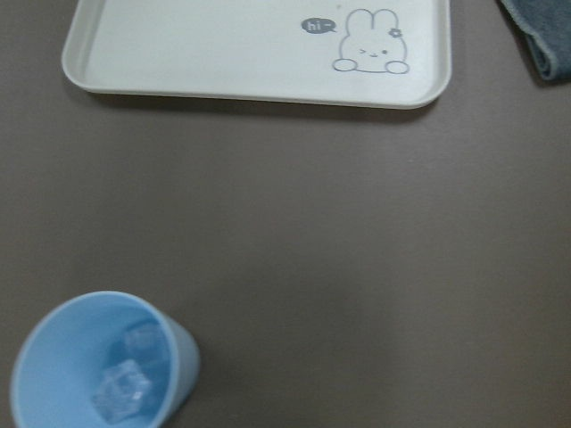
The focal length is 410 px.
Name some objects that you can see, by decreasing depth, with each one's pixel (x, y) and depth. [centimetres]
- white rectangular tray: [381, 53], 33.1 cm
- clear ice cube: [123, 391], 24.8 cm
- blue plastic cup: [59, 366], 21.3 cm

